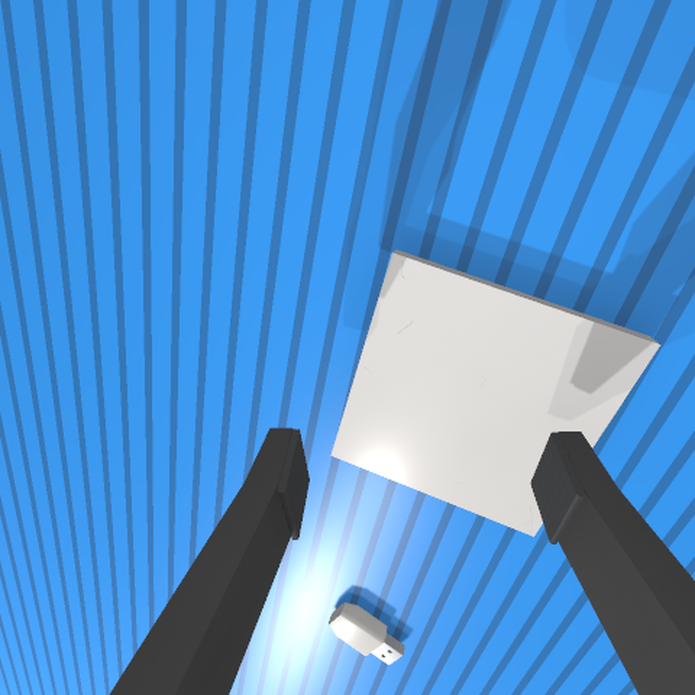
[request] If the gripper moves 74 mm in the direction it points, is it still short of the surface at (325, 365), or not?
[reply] no
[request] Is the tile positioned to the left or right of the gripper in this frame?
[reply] right
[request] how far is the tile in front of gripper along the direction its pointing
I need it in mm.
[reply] approximately 23 mm
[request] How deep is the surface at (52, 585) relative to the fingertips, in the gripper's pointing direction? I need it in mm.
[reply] approximately 28 mm
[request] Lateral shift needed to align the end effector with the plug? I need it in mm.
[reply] left 18 mm
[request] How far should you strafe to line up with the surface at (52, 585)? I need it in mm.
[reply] left 213 mm
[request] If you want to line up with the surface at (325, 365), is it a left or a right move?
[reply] left
